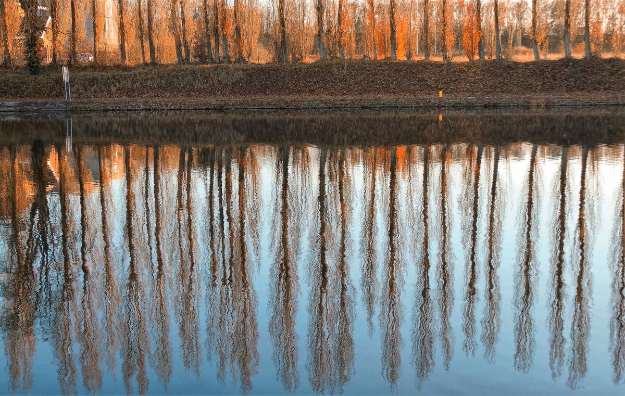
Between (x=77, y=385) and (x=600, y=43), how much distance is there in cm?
5900

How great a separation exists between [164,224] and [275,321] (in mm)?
4442

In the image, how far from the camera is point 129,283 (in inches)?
298

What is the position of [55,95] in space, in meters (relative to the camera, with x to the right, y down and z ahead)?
(-17.22, -6.87, 42.94)

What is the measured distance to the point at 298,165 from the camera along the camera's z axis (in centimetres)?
1645

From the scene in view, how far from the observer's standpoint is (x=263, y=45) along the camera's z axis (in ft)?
235

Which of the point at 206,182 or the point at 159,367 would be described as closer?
the point at 159,367

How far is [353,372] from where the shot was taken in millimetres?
5461

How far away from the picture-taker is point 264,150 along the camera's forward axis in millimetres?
19453

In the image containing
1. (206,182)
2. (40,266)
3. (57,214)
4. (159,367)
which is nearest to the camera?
(159,367)

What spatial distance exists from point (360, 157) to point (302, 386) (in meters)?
12.6

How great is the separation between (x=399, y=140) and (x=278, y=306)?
1504 centimetres

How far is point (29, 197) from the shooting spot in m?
13.0

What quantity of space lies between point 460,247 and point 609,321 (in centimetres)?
277

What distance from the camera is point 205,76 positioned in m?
44.5

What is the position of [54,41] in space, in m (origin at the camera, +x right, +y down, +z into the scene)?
(-17.92, -10.87, 44.59)

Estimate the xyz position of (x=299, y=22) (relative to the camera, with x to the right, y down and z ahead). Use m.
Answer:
(-1.08, -14.91, 54.28)

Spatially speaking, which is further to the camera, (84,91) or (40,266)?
(84,91)

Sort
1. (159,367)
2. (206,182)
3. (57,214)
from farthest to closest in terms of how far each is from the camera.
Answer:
(206,182) > (57,214) > (159,367)

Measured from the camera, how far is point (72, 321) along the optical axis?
650cm

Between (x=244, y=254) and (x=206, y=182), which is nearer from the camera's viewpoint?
(x=244, y=254)

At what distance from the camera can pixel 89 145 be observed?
71.3 feet

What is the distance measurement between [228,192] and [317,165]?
3976 millimetres
